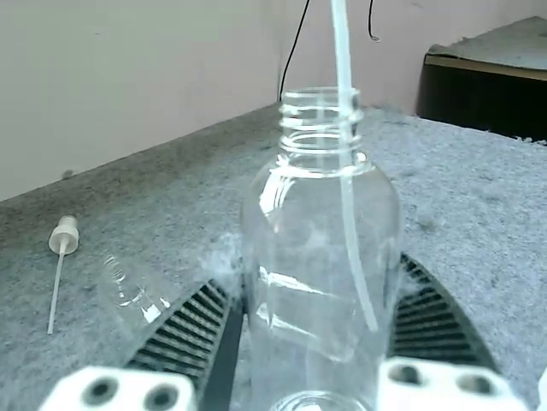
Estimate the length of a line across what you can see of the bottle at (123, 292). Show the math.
Actual size: about 3.6 cm
Endpoints: (107, 308), (142, 276)
Size in pixels = sqrt((142 - 107)^2 + (308 - 276)^2) = 47 px
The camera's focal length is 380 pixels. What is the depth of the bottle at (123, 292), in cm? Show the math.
Distance = focal length * actual size / size in pixels = 380 * 3.6 / 47 = 29.1 cm
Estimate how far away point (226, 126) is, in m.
0.614
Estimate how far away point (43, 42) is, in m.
0.409
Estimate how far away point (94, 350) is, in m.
0.259
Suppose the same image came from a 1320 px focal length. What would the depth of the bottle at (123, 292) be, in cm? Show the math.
Distance = focal length * actual size / size in pixels = 1320 * 3.6 / 47 = 101.1 cm
